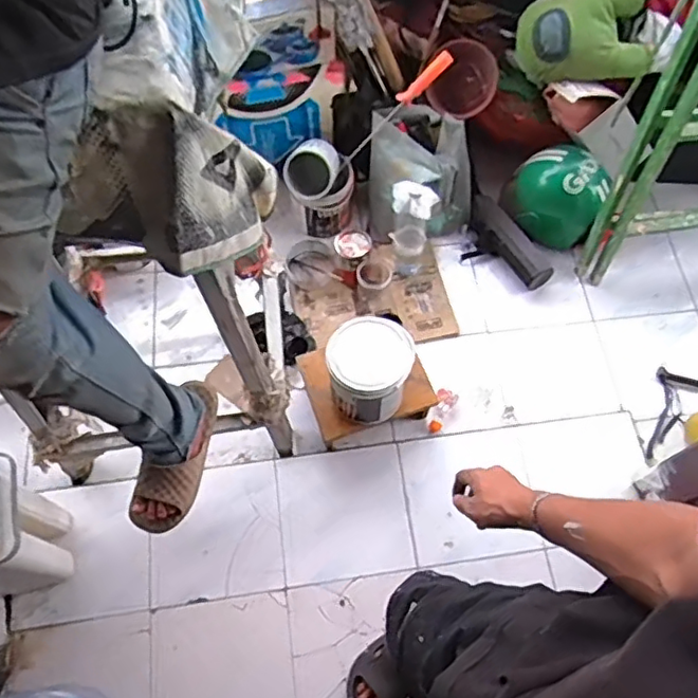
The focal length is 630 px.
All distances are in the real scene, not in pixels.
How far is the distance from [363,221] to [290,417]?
2.104 feet

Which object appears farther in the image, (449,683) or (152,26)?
(152,26)

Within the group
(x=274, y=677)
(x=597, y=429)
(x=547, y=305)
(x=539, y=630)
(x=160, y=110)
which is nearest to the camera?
(x=539, y=630)

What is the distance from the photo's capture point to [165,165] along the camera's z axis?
2.529 ft

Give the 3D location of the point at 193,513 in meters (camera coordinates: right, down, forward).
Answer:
(-0.371, 0.393, 1.509)

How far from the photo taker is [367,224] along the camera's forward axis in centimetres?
185.7

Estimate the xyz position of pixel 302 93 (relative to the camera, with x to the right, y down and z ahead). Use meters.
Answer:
(-0.119, -0.669, 1.681)

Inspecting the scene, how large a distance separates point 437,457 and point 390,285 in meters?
0.511

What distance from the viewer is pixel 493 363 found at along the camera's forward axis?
1655 mm

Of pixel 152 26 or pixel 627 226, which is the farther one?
pixel 627 226

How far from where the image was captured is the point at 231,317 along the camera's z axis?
108.2 cm

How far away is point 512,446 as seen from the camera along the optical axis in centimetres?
152.1

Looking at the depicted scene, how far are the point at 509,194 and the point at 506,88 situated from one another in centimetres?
28.8

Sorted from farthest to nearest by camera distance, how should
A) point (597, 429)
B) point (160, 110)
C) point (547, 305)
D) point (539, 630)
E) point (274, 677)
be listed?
1. point (547, 305)
2. point (597, 429)
3. point (274, 677)
4. point (160, 110)
5. point (539, 630)

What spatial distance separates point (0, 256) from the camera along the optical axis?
674 millimetres

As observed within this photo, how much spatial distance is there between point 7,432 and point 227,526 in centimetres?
62.5

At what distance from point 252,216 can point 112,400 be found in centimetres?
32.2

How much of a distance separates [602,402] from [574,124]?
2.455 ft

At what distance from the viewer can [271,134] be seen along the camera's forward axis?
1732mm

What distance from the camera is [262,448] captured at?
62.08 inches

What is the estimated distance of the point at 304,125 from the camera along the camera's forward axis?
1.731 m

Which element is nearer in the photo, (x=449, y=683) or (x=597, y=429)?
(x=449, y=683)

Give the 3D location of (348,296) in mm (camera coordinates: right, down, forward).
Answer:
(0, -145, 1767)
